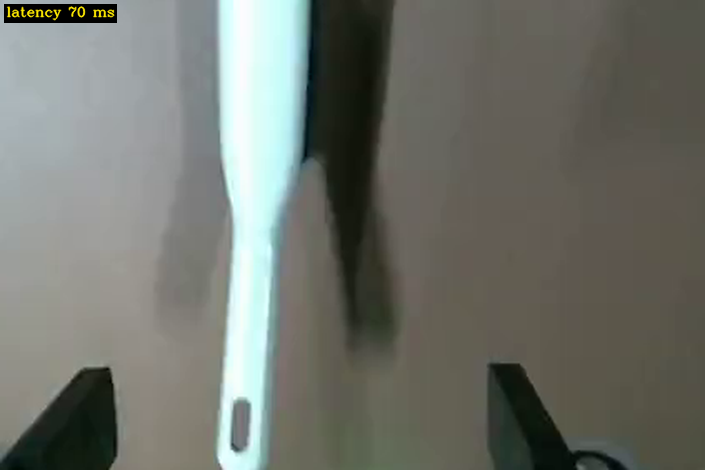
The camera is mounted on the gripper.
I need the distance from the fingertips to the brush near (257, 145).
5.9 inches

